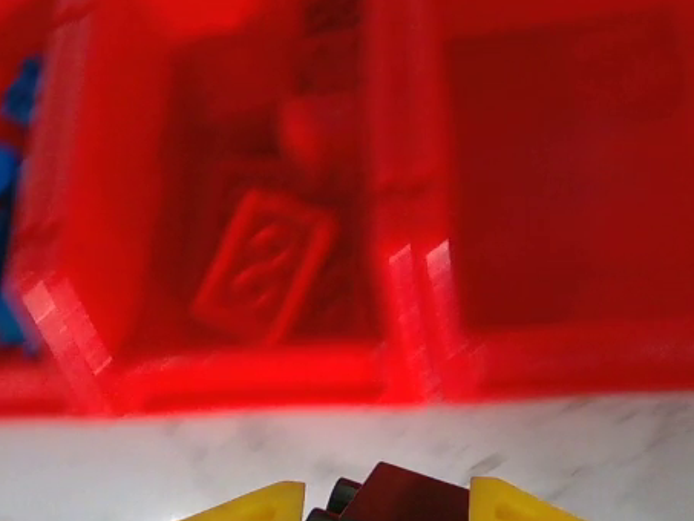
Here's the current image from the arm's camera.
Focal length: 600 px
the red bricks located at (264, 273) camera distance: 21.1 cm
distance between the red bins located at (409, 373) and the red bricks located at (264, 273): 6.1 cm
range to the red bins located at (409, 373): 19.0 cm
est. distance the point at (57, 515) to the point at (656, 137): 29.2 cm
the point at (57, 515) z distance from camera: 25.4 cm
